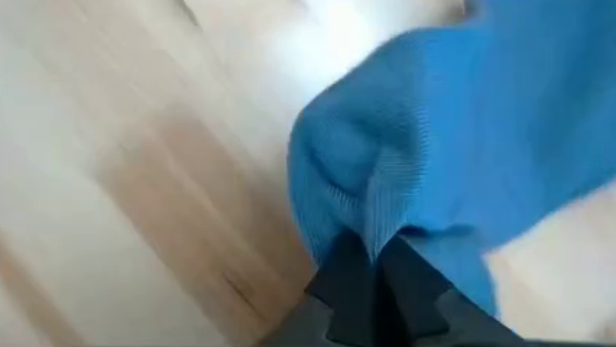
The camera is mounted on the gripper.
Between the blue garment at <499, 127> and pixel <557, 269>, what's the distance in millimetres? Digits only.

56

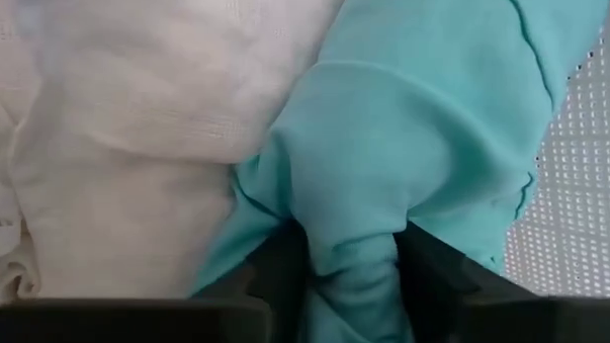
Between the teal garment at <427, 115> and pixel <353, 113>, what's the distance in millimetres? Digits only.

20

